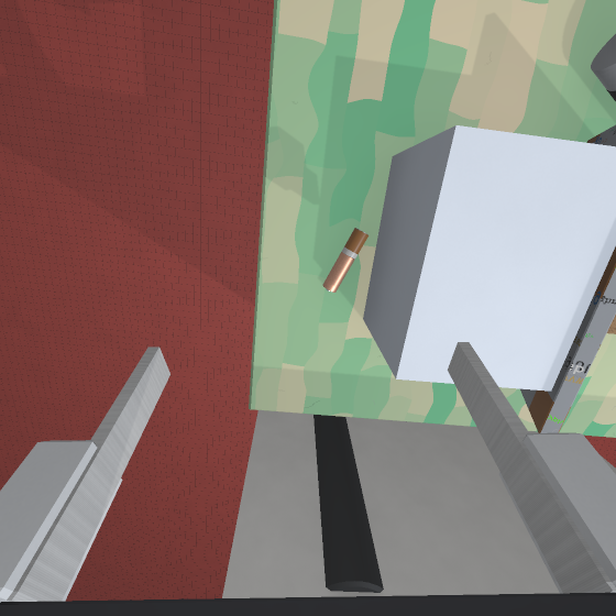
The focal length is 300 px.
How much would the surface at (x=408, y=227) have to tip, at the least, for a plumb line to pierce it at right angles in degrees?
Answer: 90°.
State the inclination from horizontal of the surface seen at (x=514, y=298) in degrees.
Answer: 0°.
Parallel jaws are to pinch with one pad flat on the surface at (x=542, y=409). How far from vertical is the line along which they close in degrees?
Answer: 65°.
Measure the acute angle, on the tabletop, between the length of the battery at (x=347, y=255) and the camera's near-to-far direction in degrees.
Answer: 33°.
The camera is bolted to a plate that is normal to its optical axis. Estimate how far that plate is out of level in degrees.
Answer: 20°.
